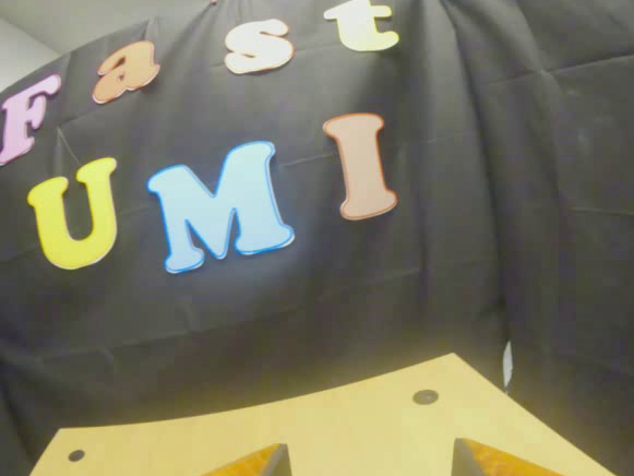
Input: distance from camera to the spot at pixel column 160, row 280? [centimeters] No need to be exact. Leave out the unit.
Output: 79
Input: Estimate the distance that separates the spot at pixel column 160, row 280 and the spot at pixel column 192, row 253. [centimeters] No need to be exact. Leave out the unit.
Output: 11
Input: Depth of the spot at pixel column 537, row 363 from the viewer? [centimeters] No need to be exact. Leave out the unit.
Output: 77
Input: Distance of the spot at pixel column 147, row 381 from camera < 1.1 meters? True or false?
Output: true
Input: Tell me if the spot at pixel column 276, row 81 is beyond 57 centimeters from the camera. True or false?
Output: true
